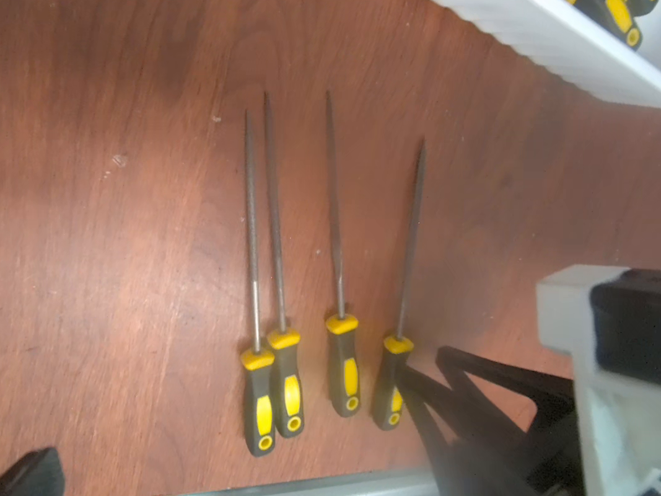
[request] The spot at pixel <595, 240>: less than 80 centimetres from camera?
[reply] yes
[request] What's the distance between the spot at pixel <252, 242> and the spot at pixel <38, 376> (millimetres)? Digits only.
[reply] 112
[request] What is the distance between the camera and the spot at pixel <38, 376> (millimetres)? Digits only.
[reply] 169
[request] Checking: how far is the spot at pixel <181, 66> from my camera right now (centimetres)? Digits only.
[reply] 16.2
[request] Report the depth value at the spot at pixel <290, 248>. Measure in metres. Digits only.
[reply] 0.221
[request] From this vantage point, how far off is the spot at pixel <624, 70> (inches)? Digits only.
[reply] 8.5
